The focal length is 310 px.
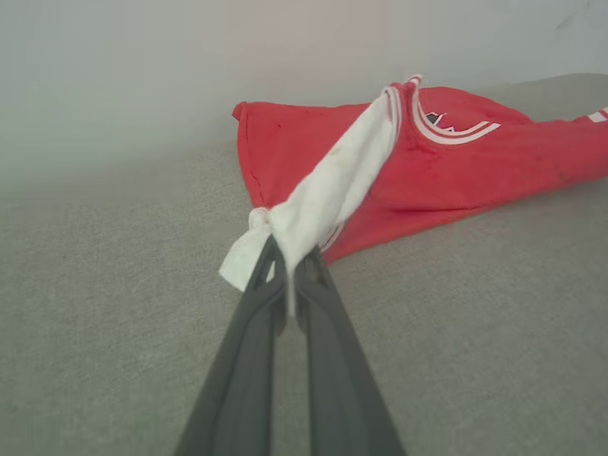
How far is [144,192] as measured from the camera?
0.912 ft

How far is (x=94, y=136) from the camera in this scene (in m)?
0.435

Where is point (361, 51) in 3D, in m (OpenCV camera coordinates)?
(0.091, -0.282, 0.480)

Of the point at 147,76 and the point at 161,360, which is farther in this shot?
the point at 147,76

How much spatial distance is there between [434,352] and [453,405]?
0.095 ft

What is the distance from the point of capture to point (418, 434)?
0.160m

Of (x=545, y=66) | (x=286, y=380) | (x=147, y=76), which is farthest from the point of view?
(x=545, y=66)

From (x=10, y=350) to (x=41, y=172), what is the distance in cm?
37.4

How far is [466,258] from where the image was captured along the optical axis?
0.230 m

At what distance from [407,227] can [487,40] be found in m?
0.524

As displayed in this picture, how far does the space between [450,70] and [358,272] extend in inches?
20.93

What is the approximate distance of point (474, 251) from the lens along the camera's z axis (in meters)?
0.235

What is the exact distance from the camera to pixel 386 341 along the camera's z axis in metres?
0.190

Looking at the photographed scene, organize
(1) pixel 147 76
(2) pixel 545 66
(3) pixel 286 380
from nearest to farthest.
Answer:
1. (3) pixel 286 380
2. (1) pixel 147 76
3. (2) pixel 545 66

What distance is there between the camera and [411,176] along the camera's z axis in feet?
0.843

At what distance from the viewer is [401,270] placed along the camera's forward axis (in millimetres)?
222

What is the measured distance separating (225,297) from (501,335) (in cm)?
17.9

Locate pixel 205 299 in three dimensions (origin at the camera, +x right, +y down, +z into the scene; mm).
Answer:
(-65, 47, 205)

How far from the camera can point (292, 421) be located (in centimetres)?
16.2

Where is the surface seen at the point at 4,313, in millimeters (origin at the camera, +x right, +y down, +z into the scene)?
(-196, 56, 196)

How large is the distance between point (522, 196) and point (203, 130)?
434mm

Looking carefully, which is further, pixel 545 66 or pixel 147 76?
pixel 545 66

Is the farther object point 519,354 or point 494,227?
point 494,227
